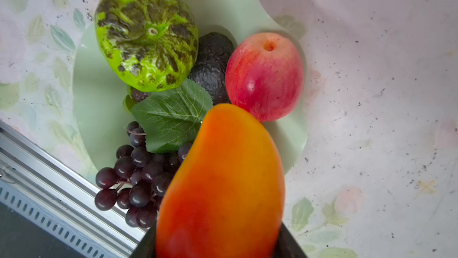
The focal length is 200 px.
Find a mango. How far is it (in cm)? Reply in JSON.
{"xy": [221, 189], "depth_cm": 7.5}
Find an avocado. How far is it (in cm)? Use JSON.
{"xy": [212, 61], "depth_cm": 17.9}
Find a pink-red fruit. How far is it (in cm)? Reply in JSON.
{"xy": [265, 76], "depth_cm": 13.7}
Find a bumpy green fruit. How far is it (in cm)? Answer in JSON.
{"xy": [146, 38], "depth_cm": 13.6}
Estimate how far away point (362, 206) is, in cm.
26.7
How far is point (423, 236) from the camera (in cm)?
27.0
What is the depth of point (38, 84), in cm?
26.5
